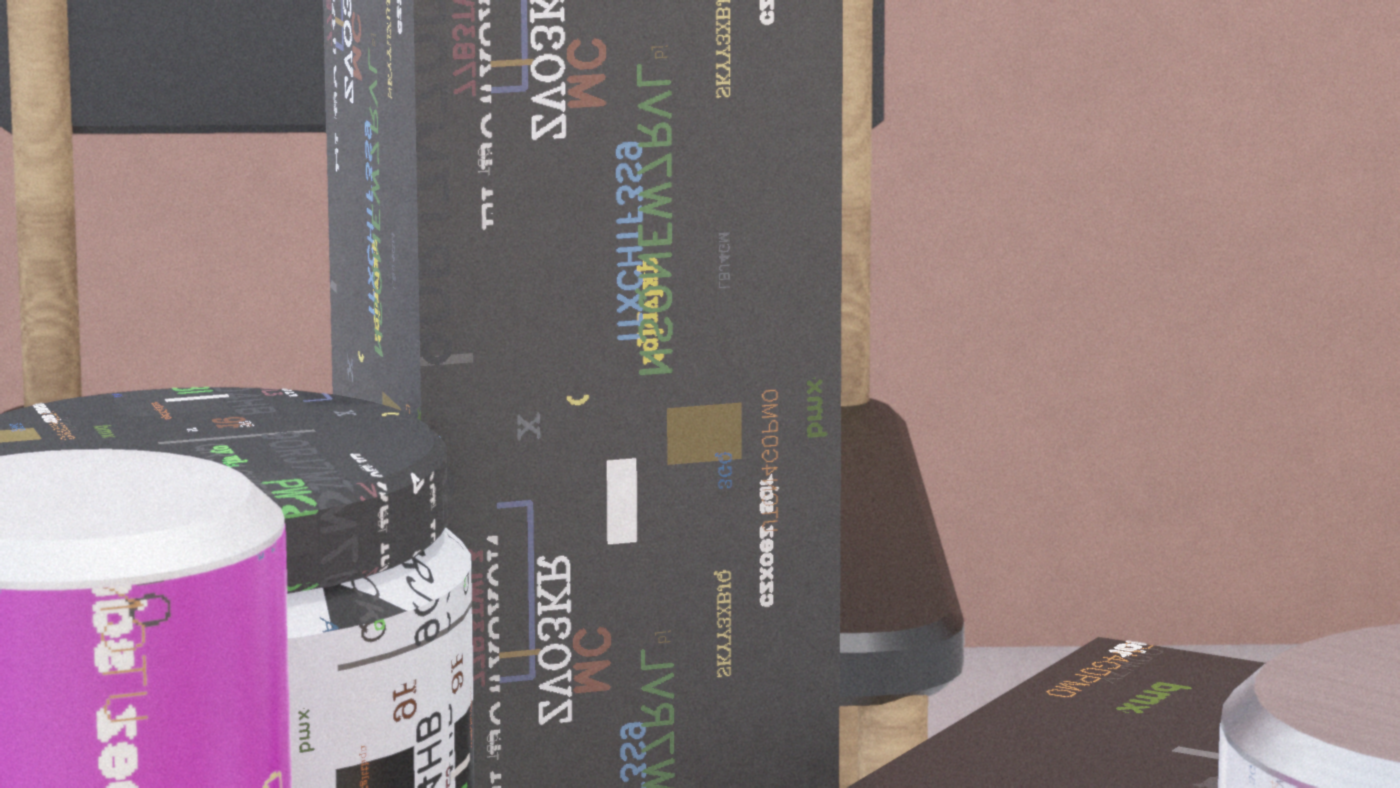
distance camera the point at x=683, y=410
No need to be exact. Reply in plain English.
It's 705 millimeters away.
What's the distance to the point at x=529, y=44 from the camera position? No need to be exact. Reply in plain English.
It's about 682 millimeters away.
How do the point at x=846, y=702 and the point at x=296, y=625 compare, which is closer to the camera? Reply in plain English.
The point at x=296, y=625 sits closer.
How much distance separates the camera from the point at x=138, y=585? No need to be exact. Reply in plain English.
I'd estimate 511 millimeters.
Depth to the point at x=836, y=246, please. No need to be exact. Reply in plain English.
I'd say 707 millimeters.
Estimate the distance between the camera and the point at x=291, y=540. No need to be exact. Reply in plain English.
Estimated at 630 millimeters.
